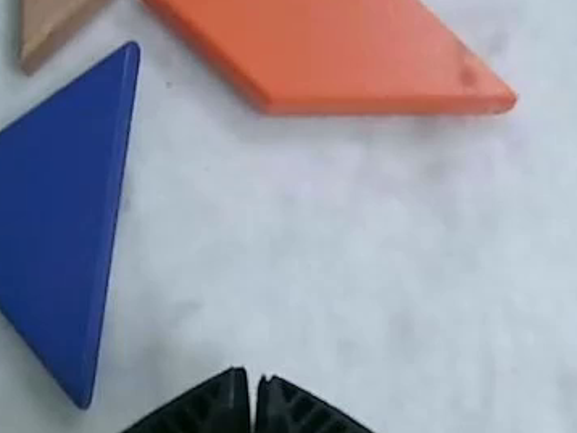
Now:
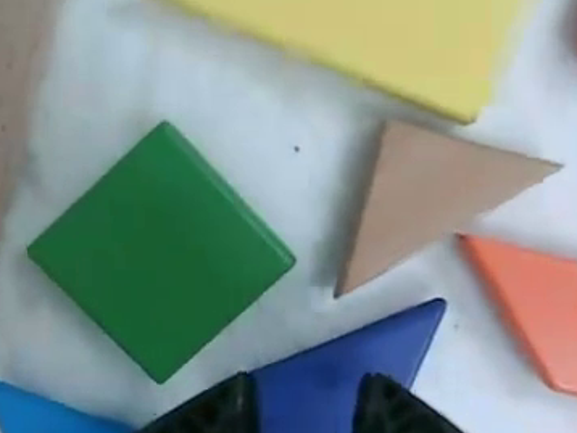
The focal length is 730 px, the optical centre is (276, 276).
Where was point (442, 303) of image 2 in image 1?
[133, 47]
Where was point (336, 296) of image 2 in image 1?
[27, 74]
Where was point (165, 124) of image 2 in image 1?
out of view
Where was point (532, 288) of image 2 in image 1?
[226, 14]
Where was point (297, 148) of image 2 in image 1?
out of view
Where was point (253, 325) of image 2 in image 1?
out of view
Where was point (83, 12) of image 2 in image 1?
out of view
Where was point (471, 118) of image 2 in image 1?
out of view
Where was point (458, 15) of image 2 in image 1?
out of view
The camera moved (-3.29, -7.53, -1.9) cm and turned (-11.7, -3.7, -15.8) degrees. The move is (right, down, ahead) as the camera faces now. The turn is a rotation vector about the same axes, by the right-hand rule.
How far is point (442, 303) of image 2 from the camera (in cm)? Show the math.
Match in image 1: (133, 47)
Lens distortion: small
With the camera's turn undone = (133, 47) rotated by (11.7, 3.7, 15.8) degrees = (265, -154)
Shift in y = -154 - 303 = -457 px
Pixels from centre = -154 - 276 = -430 px
Depth = (focal length × move down - pixels from centre × move ahead) / shift = (730 × (-7.53) - (-430) × (-1.9)) / (-457) = (-5496.9 - 817) / (-457) = -6313.9 / (-457) = 13.8 cm
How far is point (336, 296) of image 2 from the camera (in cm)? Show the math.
Match in image 1: (27, 74)
Lens distortion: small
With the camera's turn undone = (27, 74) rotated by (11.7, 3.7, 15.8) degrees = (148, -152)
Shift in y = -152 - 296 = -448 px
Pixels from centre = -152 - 276 = -428 px
Depth = (focal length × move down - pixels from centre × move ahead) / shift = (730 × (-7.53) - (-428) × (-1.9)) / (-448) = (-5496.9 - 813.2) / (-448) = -6310.1 / (-448) = 14.1 cm
